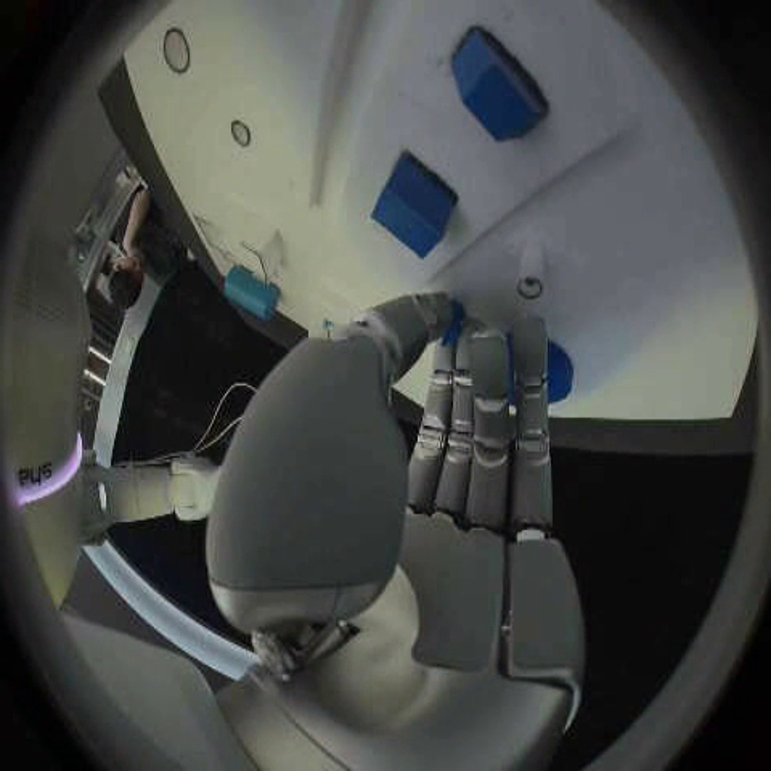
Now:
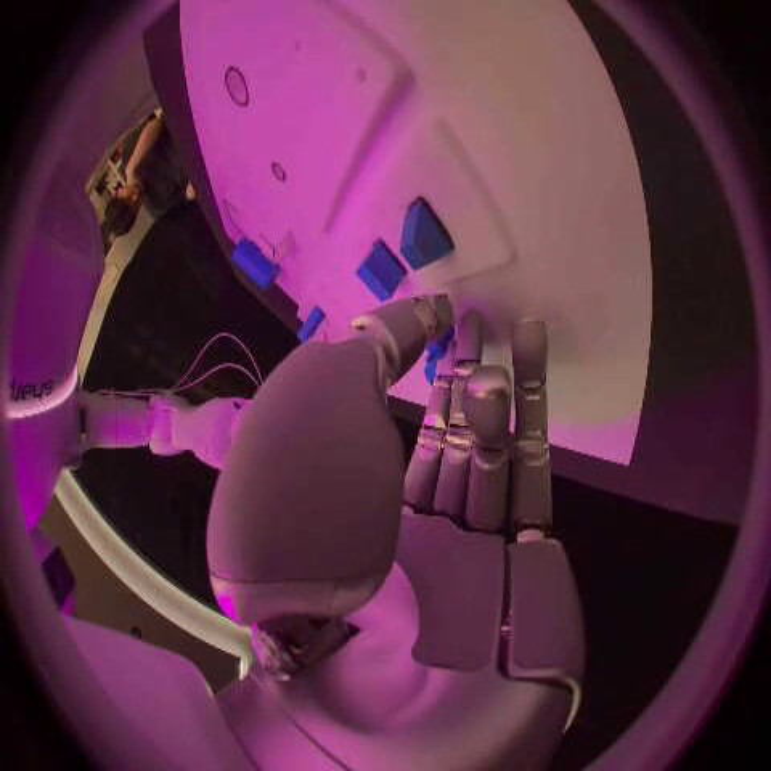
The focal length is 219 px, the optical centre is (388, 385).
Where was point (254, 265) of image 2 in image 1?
[247, 293]
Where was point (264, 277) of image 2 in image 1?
[262, 305]
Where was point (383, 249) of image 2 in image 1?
[412, 166]
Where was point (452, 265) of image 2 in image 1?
[540, 154]
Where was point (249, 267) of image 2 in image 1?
[242, 296]
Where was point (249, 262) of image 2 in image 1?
[241, 290]
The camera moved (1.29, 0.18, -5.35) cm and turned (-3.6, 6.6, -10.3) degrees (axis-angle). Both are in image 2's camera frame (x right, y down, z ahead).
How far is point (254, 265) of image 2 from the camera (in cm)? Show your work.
Match in image 1: (247, 293)
Lens distortion: too large to triangulate
Depth ≈ 22.2 cm
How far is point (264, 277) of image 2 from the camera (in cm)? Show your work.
Match in image 1: (262, 305)
Lens distortion: too large to triangulate
Depth ≈ 22.9 cm
